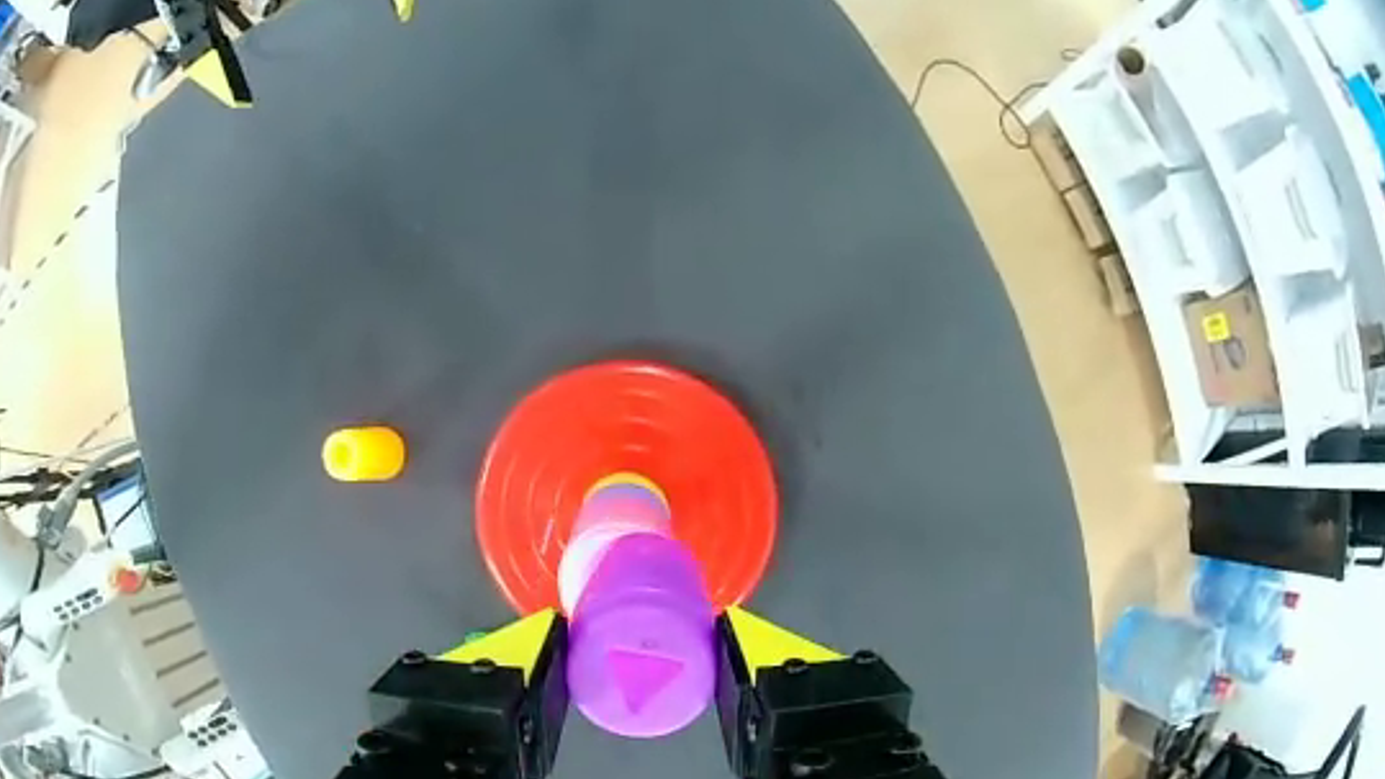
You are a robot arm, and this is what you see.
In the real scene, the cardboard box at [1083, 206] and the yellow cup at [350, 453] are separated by 1570 mm, point to point.
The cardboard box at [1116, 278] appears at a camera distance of 1000 mm.
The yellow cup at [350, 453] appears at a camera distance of 258 mm.
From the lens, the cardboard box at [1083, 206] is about 1007 mm away.
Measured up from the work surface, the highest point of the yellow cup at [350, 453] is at 53 mm.
